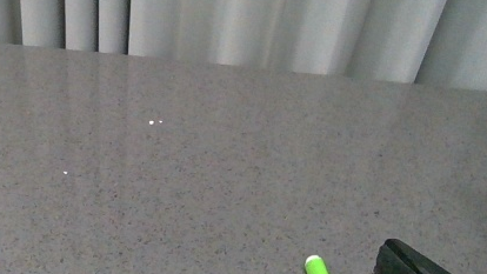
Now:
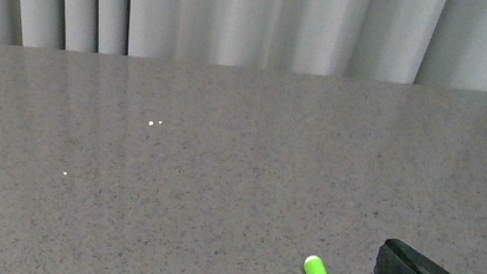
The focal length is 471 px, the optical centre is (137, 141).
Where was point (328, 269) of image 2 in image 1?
[329, 269]
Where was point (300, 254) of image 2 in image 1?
[301, 254]
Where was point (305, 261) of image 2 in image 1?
[306, 261]
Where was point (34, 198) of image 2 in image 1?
[34, 197]
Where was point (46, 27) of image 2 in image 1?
[46, 26]
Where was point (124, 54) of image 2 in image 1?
[124, 53]
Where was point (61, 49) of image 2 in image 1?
[61, 48]
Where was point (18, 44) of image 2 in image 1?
[18, 42]
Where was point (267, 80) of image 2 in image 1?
[267, 79]
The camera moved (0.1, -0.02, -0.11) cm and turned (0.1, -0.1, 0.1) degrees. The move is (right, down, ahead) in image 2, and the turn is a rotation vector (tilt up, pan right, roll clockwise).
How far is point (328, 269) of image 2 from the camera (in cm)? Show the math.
Same point in image 1: (329, 269)
Lens distortion: small
Corrected for the turn = (329, 269) rotated by (-0.1, 0.1, -0.1) degrees = (330, 270)
Shift in x = 330 − 328 = 2 px, too small to triangulate
Depth by eye ≈ 37.9 cm
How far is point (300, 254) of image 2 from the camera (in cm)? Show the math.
Same point in image 1: (301, 254)
Lens distortion: small
Corrected for the turn = (301, 254) rotated by (-0.1, 0.1, -0.1) degrees = (302, 255)
Shift in x = 302 − 300 = 2 px, too small to triangulate
Depth by eye ≈ 39.2 cm
